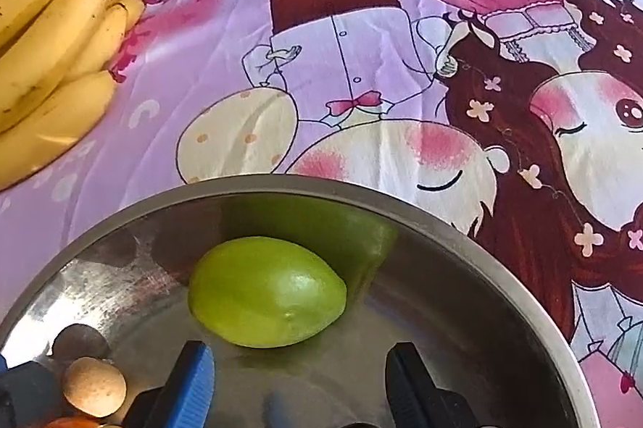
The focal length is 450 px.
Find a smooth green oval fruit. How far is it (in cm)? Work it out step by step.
Location: (256, 291)
Opposite edges: (188, 292), (346, 292)
Size in the image = 346 − 188 = 158 px
Physical size ≈ 5.5 cm
Depth = focal length × physical size / size in the image = 450 × 5.5 / 158 = 15.7 cm
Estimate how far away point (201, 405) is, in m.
0.10
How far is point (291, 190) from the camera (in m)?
0.16
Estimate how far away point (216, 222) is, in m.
0.17
